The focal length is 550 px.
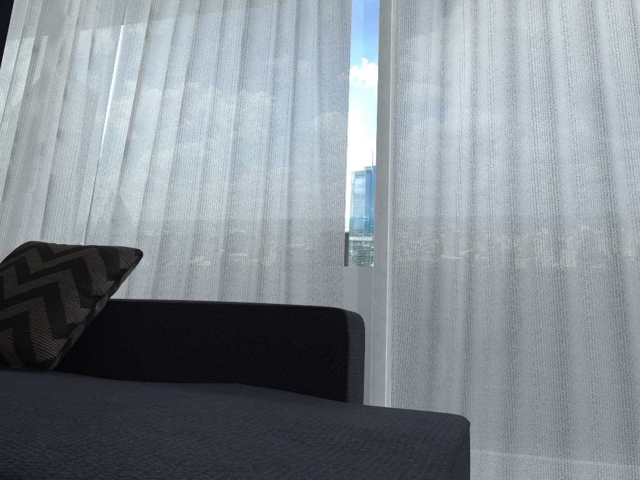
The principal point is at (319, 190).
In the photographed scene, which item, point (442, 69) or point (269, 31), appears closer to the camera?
point (442, 69)

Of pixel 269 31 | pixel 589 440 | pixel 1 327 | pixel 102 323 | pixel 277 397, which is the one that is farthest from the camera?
pixel 269 31

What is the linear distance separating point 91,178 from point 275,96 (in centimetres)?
88

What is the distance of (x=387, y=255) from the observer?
1980 mm

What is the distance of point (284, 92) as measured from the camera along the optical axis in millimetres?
2235

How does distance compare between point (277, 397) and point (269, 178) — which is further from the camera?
point (269, 178)

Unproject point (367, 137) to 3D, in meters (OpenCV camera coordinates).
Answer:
(0.19, -0.21, 2.17)

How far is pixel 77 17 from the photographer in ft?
8.55

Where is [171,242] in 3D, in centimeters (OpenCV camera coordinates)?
(-58, 20, 215)

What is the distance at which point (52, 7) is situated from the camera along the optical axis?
272cm

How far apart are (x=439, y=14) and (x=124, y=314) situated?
1.46 m

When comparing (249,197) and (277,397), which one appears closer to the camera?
(277,397)

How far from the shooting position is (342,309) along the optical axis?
1.25 metres

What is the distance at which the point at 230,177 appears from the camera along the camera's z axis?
213 centimetres

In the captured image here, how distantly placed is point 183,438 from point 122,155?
2002 mm

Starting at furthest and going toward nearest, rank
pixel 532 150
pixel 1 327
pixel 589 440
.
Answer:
pixel 532 150 → pixel 589 440 → pixel 1 327

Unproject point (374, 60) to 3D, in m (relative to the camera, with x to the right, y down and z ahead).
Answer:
(0.22, -0.53, 2.26)

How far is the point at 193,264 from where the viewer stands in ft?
6.89

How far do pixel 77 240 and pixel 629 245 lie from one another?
6.72 ft

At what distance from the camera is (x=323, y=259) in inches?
77.7

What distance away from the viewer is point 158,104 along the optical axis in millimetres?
2429

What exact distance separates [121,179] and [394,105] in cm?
114

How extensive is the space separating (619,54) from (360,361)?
1.36 meters
